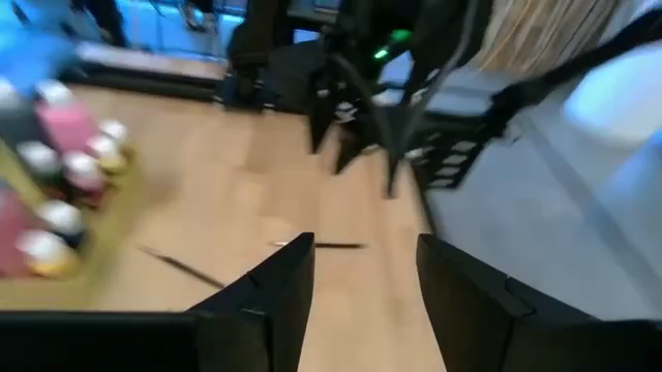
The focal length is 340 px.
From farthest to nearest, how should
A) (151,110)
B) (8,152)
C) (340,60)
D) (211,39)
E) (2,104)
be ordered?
(211,39) → (151,110) → (8,152) → (2,104) → (340,60)

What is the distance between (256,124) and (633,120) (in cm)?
338.1

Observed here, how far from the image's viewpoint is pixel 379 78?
1.011 feet

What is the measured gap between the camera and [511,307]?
0.061 meters

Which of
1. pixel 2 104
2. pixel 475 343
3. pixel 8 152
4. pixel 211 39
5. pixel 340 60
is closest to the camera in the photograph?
pixel 475 343

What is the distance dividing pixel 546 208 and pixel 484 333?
2431 millimetres

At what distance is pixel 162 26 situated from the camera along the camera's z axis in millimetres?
2749

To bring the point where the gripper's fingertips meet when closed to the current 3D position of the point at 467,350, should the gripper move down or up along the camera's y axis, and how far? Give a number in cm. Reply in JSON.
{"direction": "down", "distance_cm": 1.7}

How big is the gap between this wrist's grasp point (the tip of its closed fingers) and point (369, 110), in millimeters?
205

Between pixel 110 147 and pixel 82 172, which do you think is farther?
pixel 110 147

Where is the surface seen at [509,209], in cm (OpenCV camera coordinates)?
(106.7, 12.1, 202.8)

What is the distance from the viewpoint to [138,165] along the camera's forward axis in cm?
52.9

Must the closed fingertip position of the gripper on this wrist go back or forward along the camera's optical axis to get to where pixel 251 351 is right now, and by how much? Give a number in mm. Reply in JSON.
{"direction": "back", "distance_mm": 59}

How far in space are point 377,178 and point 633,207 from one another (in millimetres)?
2579

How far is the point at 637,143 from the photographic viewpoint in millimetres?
2871

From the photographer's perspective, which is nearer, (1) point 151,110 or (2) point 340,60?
(2) point 340,60

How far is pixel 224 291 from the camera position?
0.216ft

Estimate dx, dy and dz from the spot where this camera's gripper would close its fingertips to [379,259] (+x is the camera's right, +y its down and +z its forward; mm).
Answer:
(61, 93, 422)

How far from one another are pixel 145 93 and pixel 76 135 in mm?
313

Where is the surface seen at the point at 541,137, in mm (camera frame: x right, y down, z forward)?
(1715, -426, 2747)

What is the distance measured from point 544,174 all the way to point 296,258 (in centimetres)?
274.4

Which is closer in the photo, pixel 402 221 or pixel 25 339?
pixel 25 339

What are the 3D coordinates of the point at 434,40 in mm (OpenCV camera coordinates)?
(71, -105, 234)

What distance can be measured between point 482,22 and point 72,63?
830mm

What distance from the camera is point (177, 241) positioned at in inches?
19.08

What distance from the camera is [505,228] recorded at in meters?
1.895

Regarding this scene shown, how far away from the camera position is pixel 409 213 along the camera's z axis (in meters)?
0.618
